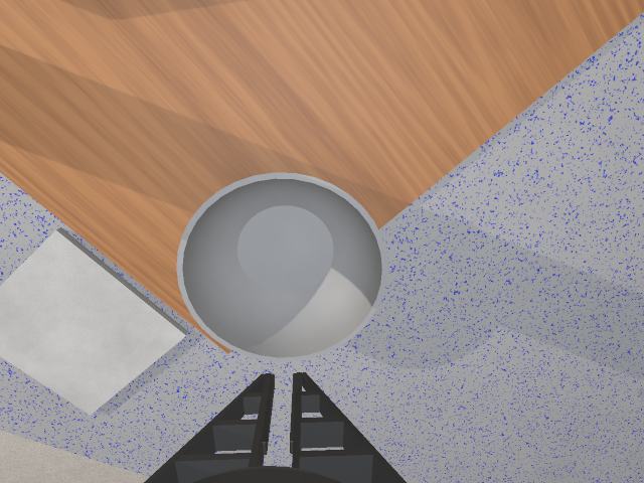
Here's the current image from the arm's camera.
Comparing the surface at (365, 389) and the surface at (456, 183), the more distant object is the surface at (365, 389).
The camera's distance to the surface at (158, 283) comes out to 237 millimetres.
Going straight from the tile @ (79, 324) to the bowl @ (282, 267) covers 136 millimetres.
The distance from the camera to the bowl @ (282, 267) is 233 millimetres.
Comparing how far the tile @ (79, 324) and the surface at (0, 173) are from the camera, the farther is the tile @ (79, 324).
Ranking the surface at (457, 425) and the surface at (143, 29) by depth, the farther comes out as the surface at (457, 425).
